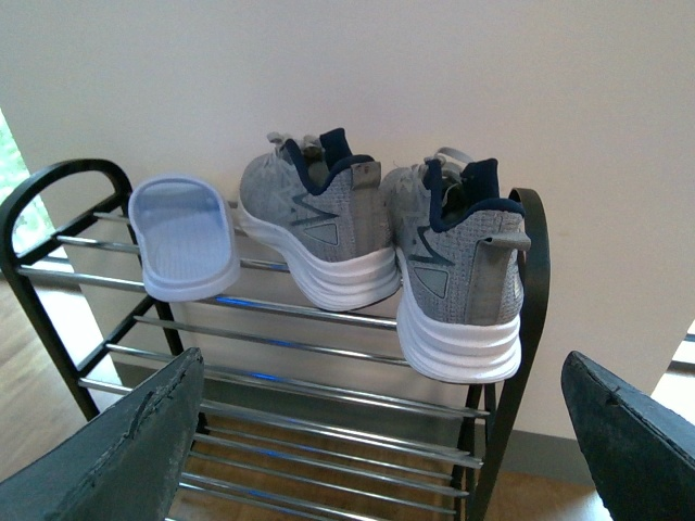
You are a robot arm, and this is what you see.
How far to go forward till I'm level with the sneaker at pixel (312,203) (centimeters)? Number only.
22.4

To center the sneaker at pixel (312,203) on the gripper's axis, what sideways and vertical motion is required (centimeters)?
3.5 to the left, then 5.0 down

